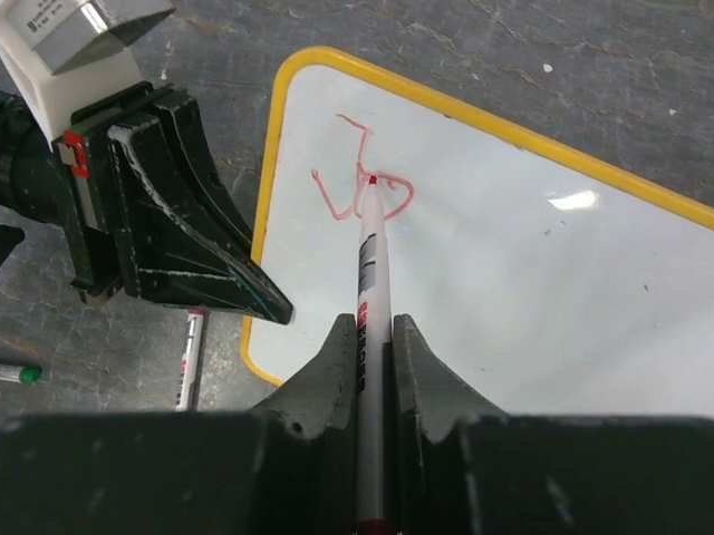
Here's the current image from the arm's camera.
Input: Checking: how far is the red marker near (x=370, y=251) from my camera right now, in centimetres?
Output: 15.8
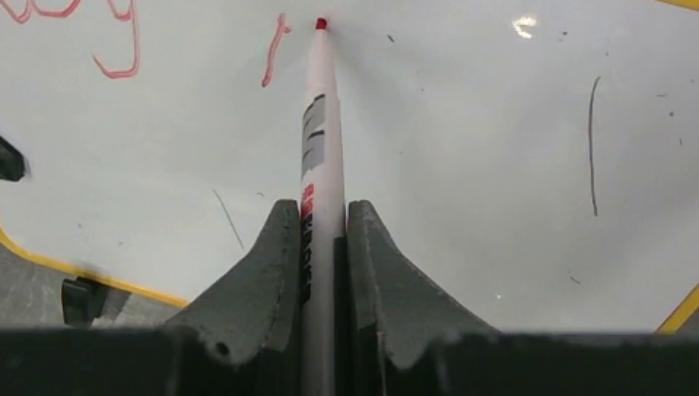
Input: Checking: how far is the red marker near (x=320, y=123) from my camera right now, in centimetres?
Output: 15.6
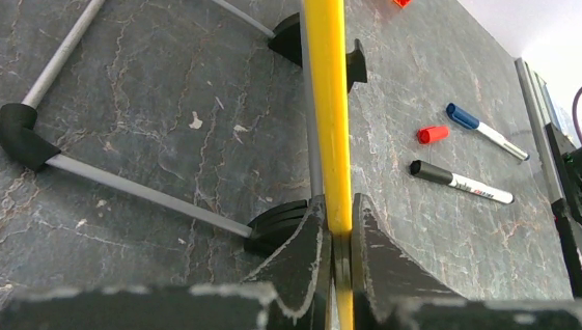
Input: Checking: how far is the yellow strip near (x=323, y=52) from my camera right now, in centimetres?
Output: 7.2
